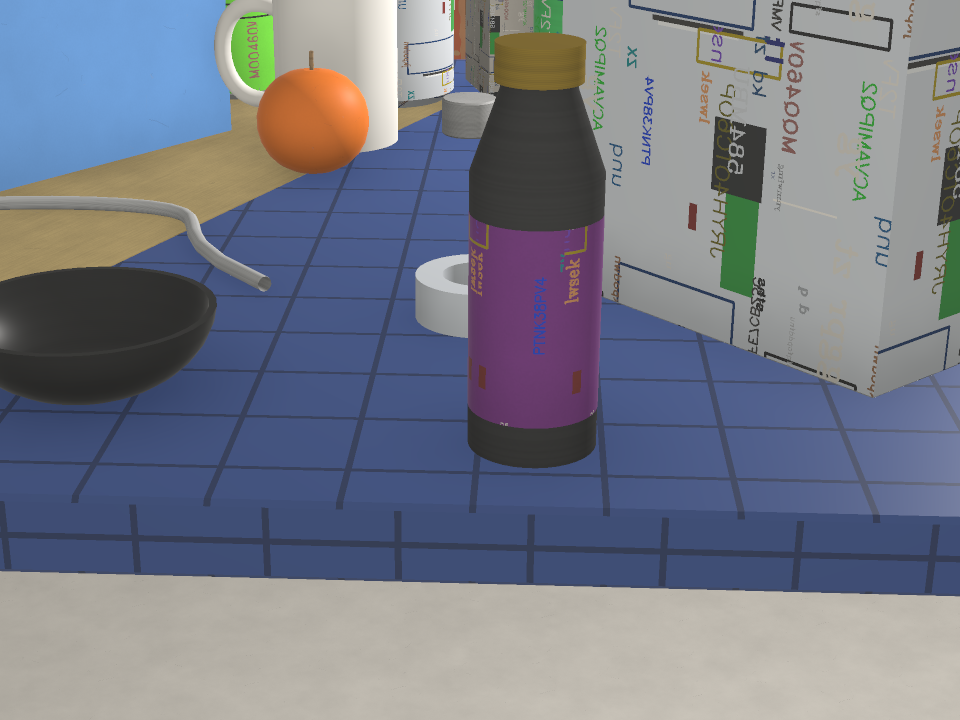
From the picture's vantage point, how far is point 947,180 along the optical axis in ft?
2.041

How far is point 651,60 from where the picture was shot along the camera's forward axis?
0.681 metres

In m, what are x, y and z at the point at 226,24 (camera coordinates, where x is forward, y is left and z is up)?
(0.976, 0.149, 0.197)

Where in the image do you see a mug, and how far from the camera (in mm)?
(334, 46), 944 mm

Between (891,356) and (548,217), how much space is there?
6.66 inches

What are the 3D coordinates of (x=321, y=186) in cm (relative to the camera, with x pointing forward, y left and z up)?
(90.4, 8.6, 9.4)

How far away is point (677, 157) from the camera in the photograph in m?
0.682

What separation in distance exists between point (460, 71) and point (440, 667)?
0.913 metres

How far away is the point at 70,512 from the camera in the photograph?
55.1 cm

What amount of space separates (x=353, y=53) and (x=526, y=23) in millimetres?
179

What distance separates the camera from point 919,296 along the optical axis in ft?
2.076

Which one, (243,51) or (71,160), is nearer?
(71,160)

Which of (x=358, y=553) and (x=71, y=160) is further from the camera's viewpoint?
(x=71, y=160)

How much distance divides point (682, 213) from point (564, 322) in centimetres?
15.1

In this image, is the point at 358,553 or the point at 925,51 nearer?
the point at 358,553

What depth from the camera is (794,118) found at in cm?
63.0

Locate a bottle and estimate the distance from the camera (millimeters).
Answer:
[535,260], 545 millimeters

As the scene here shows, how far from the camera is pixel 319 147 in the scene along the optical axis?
0.897 m

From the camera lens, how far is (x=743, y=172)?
2.153 feet
